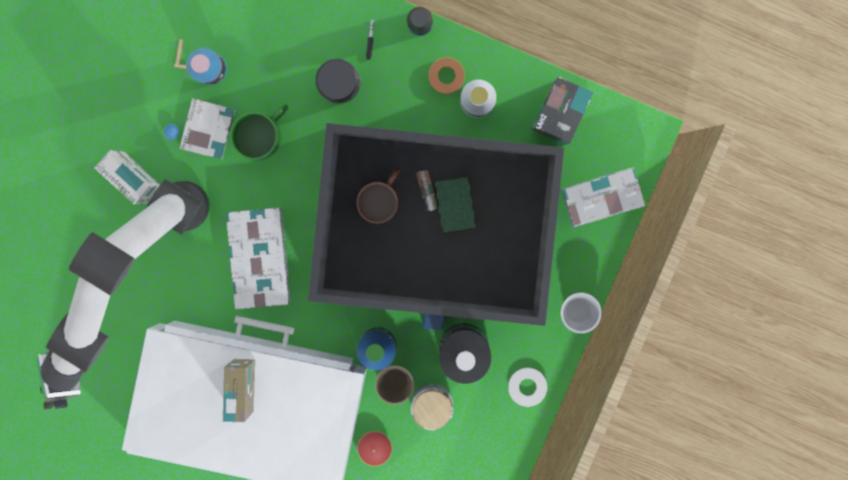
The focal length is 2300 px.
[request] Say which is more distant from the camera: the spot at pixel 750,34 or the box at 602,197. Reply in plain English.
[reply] The spot at pixel 750,34 is farther.
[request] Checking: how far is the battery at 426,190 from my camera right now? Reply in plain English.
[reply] Its depth is about 4.05 m.
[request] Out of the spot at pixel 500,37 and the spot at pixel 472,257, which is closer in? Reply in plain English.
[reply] The spot at pixel 472,257.
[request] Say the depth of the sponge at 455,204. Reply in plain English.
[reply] Somewhere near 4.03 m.
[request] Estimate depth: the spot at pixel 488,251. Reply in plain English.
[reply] 4.07 m or so.
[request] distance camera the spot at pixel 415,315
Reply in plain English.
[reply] Estimated at 4.07 m.
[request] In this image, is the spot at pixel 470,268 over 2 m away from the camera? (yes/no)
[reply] Yes
